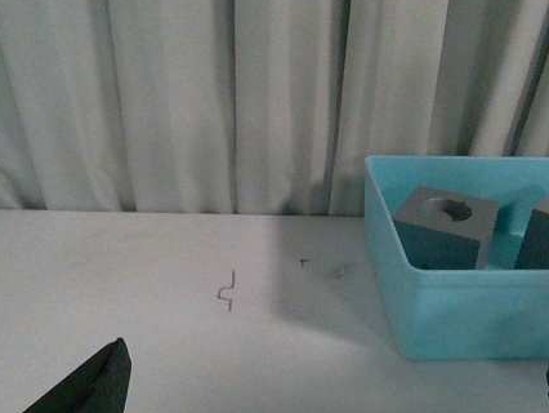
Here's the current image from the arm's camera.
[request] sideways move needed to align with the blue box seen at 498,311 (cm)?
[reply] 16.9 cm to the right
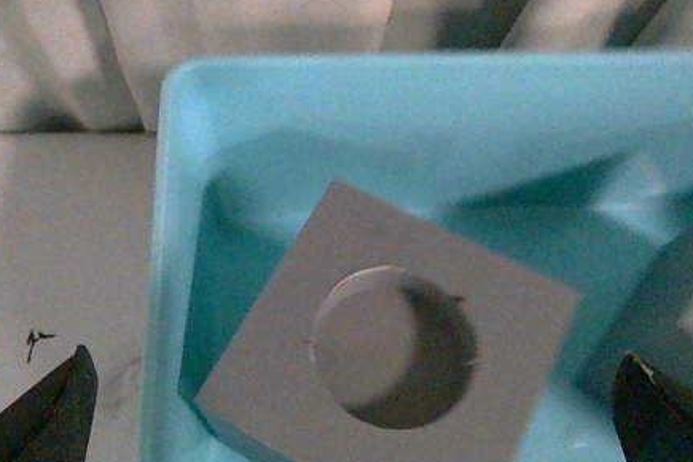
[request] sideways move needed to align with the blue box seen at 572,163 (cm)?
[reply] 12.0 cm to the right
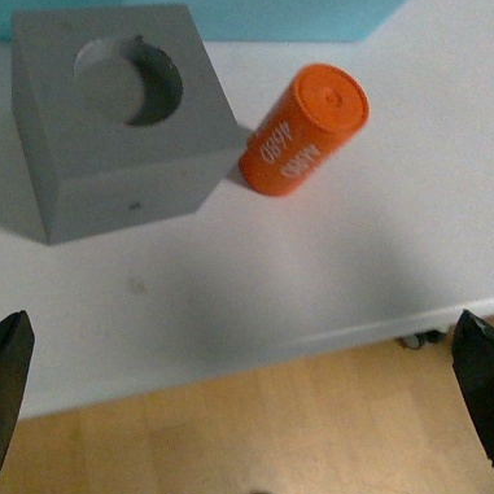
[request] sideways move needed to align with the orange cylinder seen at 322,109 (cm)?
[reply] 6.1 cm to the right
